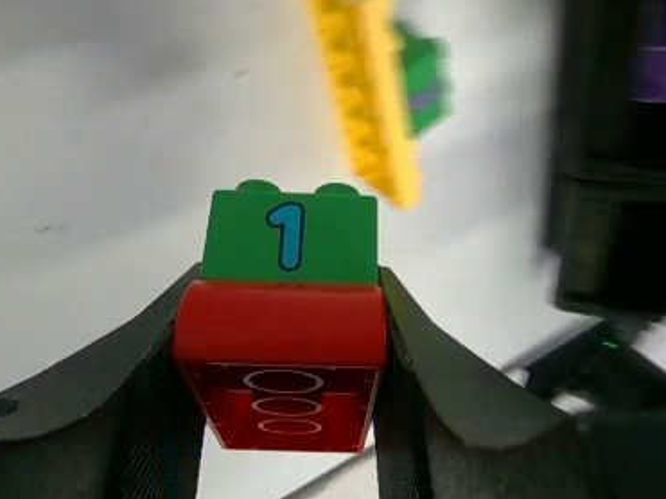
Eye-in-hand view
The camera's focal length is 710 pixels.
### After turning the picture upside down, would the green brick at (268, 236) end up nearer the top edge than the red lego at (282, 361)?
no

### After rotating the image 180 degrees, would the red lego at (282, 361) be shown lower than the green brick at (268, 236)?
no

